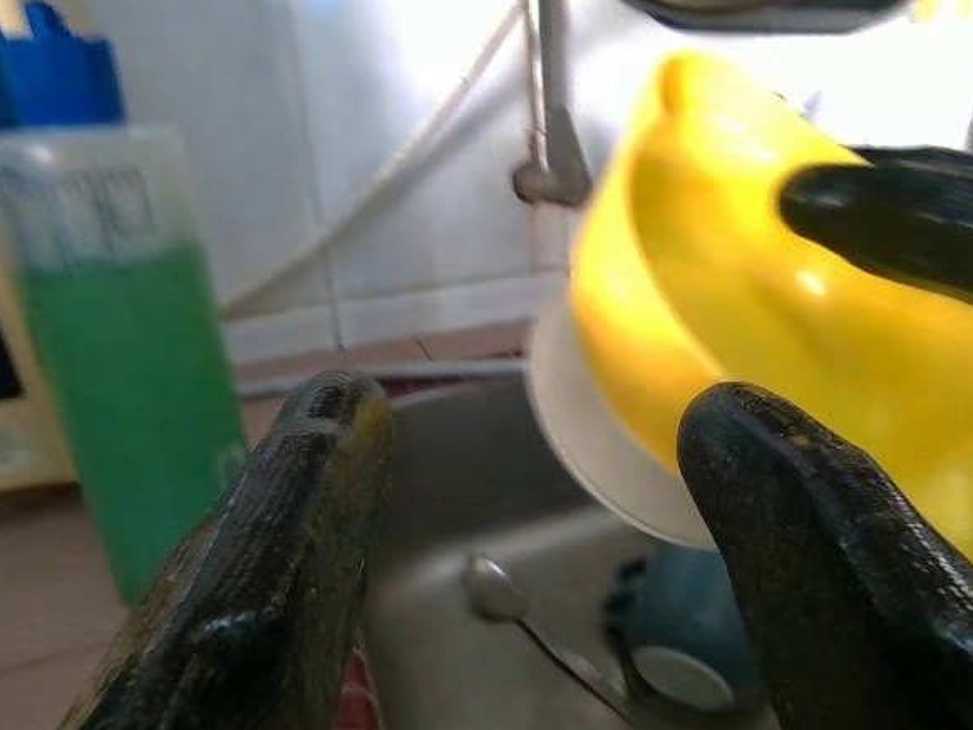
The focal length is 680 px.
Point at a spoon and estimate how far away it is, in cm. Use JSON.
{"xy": [494, 593], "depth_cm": 46.2}
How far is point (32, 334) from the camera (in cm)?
22.1
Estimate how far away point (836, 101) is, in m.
0.583
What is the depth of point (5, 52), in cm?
19.8
